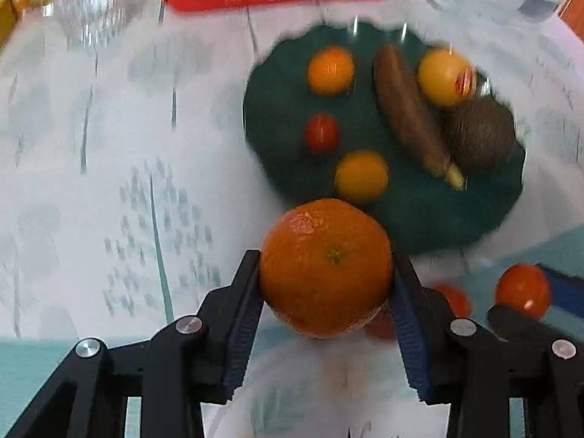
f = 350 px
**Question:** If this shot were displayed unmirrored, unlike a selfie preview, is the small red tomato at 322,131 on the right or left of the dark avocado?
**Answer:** Left.

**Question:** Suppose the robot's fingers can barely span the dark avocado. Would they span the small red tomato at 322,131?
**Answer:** Yes.

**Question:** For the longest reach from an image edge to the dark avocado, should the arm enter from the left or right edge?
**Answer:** Left.

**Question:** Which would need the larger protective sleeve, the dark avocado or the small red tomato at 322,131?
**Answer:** The dark avocado.

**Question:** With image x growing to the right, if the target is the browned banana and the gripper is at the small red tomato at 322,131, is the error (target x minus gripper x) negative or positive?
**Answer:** Positive.

